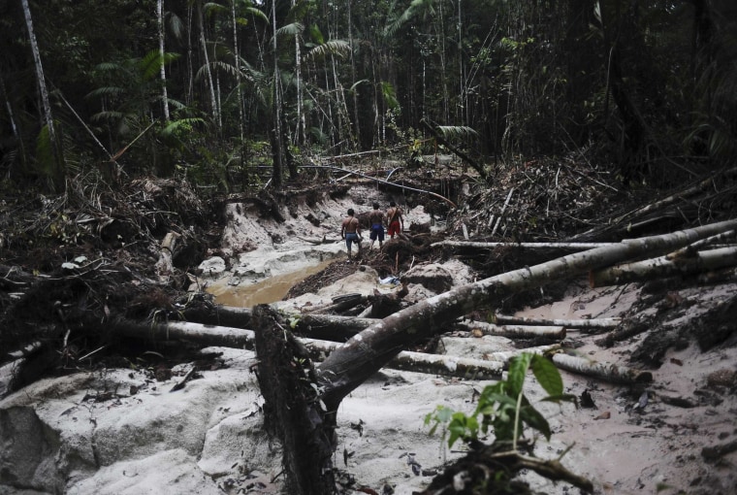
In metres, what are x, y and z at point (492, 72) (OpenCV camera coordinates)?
(7.23, -10.23, 28.53)

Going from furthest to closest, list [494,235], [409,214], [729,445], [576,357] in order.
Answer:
1. [409,214]
2. [494,235]
3. [576,357]
4. [729,445]

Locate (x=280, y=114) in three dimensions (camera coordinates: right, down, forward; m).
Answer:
(-3.22, -4.89, 17.89)

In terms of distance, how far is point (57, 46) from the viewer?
40.7ft

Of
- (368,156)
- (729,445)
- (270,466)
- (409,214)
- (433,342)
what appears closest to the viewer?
(729,445)

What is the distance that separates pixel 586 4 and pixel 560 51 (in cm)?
101

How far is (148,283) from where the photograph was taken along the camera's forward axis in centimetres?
602

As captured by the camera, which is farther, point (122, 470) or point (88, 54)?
point (88, 54)

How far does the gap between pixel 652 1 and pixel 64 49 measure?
13341mm

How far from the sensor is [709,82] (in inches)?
147

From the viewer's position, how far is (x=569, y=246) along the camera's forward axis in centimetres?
655

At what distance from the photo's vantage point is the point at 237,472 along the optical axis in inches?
143

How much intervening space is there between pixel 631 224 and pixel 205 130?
15.7 meters

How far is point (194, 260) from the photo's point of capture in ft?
40.7

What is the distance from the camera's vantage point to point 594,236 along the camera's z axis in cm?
694

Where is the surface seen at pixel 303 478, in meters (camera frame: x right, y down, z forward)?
(-0.39, 1.37, 2.89)

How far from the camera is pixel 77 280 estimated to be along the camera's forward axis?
548cm

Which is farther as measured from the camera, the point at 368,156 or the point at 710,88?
the point at 368,156

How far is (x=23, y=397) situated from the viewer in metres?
4.69

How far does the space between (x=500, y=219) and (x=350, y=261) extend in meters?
3.77

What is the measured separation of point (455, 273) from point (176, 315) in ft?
15.0

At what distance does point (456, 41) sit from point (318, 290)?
2400 centimetres

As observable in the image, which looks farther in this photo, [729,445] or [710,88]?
[710,88]
